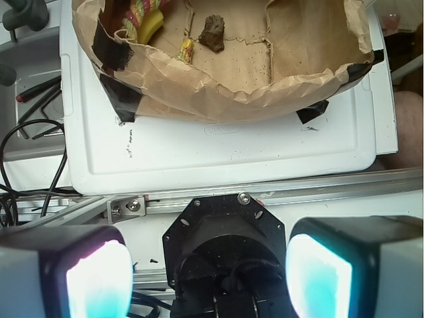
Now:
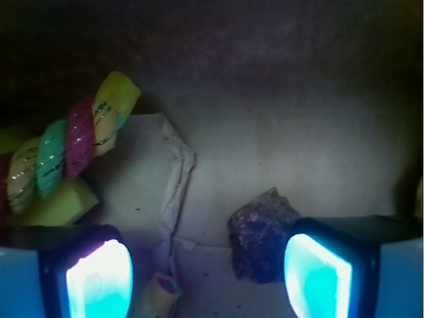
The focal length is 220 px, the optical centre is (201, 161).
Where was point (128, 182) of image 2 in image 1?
[172, 22]
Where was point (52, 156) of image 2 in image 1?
out of view
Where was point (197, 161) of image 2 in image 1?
[195, 14]
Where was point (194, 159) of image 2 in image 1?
[194, 14]
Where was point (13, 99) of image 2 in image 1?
out of view
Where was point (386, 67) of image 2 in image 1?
out of view
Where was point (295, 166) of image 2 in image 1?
[228, 14]
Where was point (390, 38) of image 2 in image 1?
out of view
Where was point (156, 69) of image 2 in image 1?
out of view
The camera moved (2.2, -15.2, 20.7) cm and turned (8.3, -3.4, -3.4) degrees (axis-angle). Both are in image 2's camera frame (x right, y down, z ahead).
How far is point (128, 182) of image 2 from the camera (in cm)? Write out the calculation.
In image 1: (172, 22)
Lens distortion: too large to triangulate
Depth by eye ≈ 9.8 cm
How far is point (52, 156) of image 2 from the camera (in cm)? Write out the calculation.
In image 1: out of view, so can't triangulate
Depth by eye ≈ 6.2 cm
